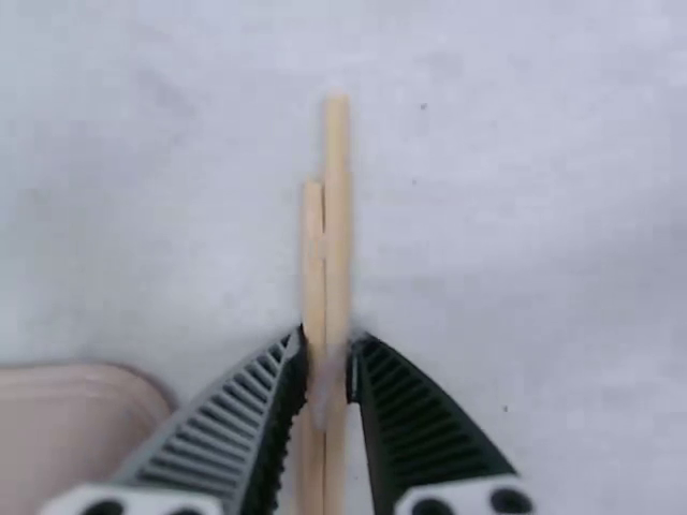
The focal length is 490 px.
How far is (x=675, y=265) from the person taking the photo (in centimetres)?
13.0

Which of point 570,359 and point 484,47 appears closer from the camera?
point 484,47

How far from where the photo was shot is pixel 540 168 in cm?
11.8

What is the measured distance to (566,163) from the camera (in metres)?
0.117

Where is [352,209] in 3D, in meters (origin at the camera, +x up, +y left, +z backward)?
(0.011, -0.005, -0.125)

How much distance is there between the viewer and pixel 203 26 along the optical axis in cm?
10.6

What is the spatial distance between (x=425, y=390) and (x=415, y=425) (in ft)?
0.036

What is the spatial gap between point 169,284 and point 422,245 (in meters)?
0.069

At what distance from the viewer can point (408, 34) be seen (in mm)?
105

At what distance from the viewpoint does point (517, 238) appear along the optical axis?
0.126 m

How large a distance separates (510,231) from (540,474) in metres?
0.095

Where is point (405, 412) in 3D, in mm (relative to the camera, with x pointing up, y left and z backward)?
(-34, -15, -103)

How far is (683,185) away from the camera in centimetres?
12.0

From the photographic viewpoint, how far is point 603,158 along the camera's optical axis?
11.6cm

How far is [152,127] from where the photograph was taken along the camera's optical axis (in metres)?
0.114

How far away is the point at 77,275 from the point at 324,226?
0.068 metres

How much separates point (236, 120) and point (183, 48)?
0.019 metres

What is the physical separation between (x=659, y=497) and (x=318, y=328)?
14.2 centimetres

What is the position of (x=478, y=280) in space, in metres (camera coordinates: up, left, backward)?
(-0.008, -0.039, -0.131)
